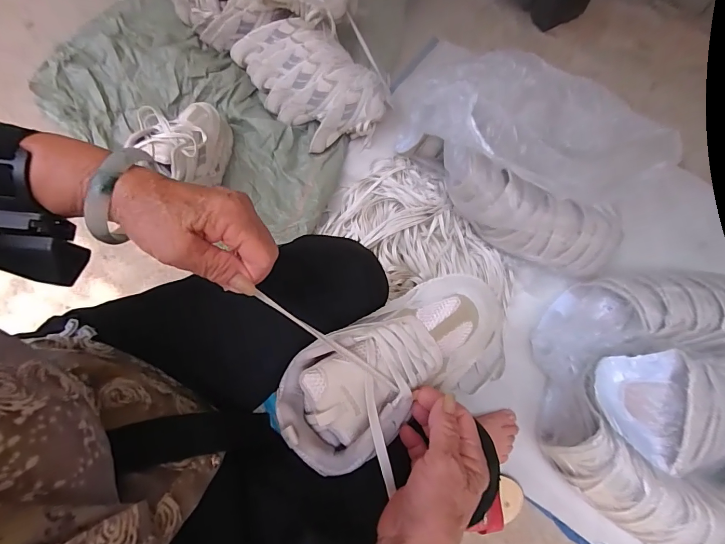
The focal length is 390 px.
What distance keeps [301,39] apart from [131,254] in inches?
23.13

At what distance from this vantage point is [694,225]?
873mm

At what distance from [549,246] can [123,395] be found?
694mm

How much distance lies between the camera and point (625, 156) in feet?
2.205

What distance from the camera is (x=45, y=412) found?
0.191 metres

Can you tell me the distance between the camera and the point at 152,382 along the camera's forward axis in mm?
309

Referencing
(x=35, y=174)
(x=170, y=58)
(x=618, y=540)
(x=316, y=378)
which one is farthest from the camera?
(x=170, y=58)

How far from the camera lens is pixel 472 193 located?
2.250 feet

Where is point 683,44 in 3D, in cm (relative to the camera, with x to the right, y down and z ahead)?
(84.0, -59.6, 101.5)

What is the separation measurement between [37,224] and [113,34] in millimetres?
901

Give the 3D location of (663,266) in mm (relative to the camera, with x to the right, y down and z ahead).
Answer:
(669, -13, 860)

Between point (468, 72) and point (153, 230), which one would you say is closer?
point (153, 230)

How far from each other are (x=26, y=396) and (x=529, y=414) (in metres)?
0.797

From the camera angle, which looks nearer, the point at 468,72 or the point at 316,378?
the point at 316,378

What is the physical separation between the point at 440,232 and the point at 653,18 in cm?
89.0

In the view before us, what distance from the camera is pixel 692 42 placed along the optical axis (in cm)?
101.7

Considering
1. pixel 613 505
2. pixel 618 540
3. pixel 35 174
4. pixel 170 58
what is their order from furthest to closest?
pixel 170 58 > pixel 618 540 > pixel 613 505 > pixel 35 174

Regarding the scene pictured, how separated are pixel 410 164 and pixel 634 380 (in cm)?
58.5

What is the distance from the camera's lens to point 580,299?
787 millimetres

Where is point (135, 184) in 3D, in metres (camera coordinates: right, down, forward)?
(-0.140, -0.054, 0.240)

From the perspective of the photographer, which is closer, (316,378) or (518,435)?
(316,378)

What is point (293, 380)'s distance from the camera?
0.353 meters

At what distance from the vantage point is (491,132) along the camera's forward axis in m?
0.605
